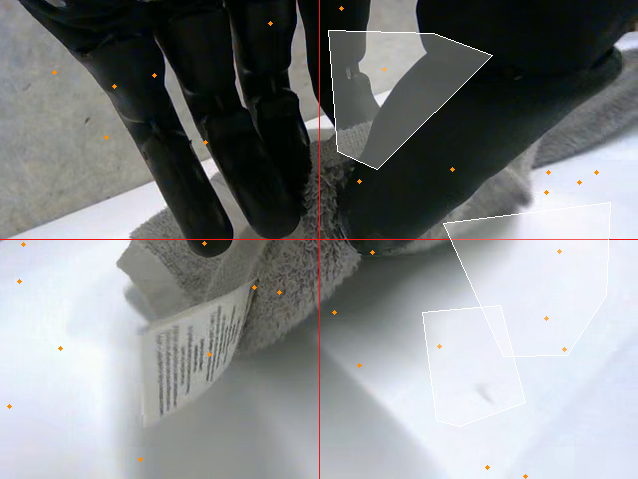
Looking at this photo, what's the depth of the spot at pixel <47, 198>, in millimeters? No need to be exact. 494 mm from the camera.
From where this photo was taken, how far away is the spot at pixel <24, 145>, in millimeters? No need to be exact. Roughly 466 mm from the viewpoint.
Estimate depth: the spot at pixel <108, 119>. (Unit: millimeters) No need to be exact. Maybe 504 mm.
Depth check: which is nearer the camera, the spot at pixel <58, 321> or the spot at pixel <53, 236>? the spot at pixel <58, 321>
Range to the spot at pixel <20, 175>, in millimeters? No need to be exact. About 473 mm.
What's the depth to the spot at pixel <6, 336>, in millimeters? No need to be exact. 284 mm from the camera.
